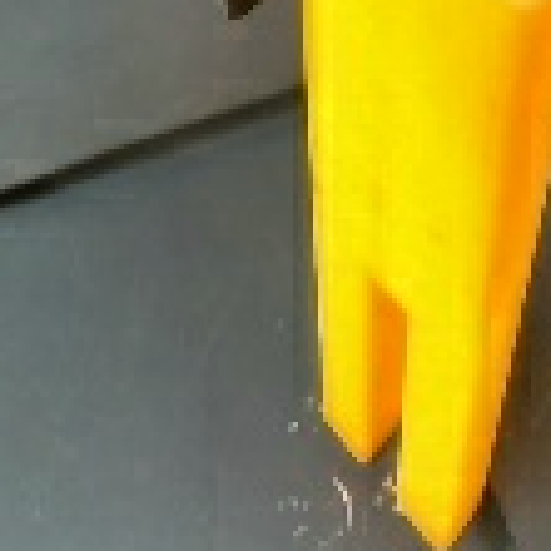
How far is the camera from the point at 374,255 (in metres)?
0.180

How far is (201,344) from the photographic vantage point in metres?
0.273

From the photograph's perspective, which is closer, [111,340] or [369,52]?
[369,52]

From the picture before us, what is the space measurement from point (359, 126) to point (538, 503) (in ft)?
0.347

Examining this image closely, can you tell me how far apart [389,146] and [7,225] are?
0.635ft

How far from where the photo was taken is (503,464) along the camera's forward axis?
22.3 cm

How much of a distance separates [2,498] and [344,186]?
0.468 feet

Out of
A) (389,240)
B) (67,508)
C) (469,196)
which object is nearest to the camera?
(469,196)

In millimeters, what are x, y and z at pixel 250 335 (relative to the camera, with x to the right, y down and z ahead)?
(-8, 16, 273)

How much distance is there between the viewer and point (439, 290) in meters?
0.166

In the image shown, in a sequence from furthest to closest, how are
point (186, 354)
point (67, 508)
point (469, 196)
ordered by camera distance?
1. point (186, 354)
2. point (67, 508)
3. point (469, 196)

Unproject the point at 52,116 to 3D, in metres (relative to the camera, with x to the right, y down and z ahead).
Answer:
(-0.084, -0.045, 0.304)

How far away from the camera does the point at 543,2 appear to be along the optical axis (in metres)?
0.114

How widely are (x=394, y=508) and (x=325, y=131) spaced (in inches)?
4.14

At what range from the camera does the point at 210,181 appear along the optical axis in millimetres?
307

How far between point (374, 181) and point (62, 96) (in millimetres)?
175

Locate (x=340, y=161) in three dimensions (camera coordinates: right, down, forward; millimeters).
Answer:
(15, -19, 172)

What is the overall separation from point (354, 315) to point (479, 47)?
0.285 ft

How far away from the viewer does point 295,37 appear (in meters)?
0.315

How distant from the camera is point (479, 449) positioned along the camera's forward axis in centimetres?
20.2

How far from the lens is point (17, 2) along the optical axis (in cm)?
29.6

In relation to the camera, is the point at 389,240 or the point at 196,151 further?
the point at 196,151
